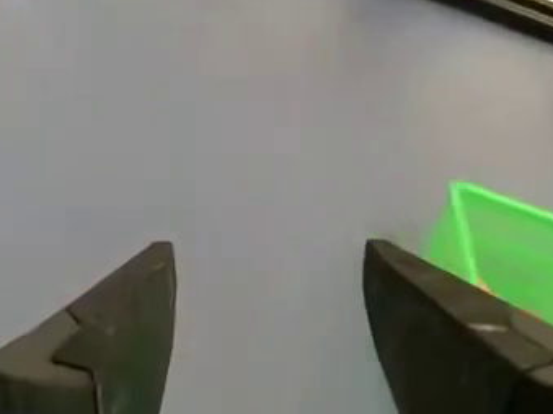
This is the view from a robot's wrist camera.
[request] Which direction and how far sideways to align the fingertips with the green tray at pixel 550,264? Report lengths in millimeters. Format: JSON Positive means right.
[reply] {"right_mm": 183}
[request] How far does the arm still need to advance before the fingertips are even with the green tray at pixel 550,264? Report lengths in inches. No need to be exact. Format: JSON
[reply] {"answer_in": 7}
